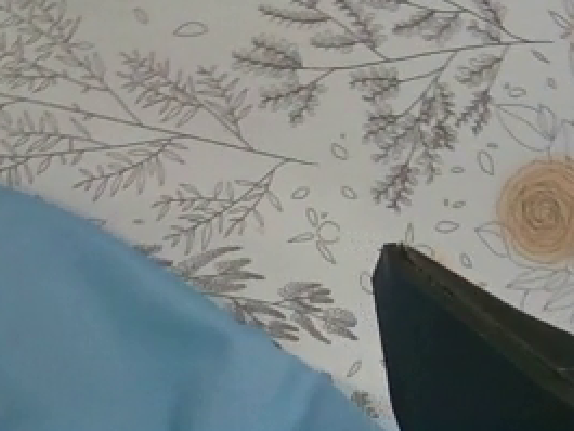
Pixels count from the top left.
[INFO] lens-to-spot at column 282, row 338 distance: 12.4 inches
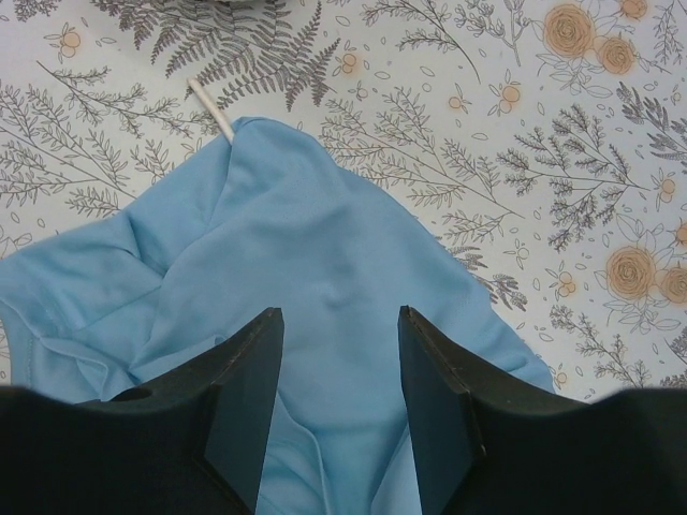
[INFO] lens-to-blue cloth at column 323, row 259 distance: 10.4 inches
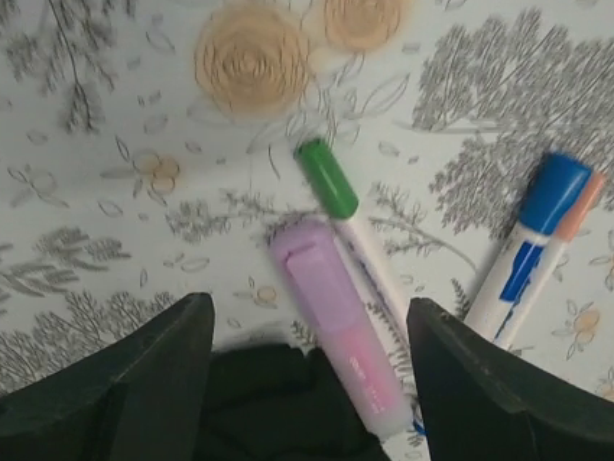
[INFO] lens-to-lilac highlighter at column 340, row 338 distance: 9.2 inches
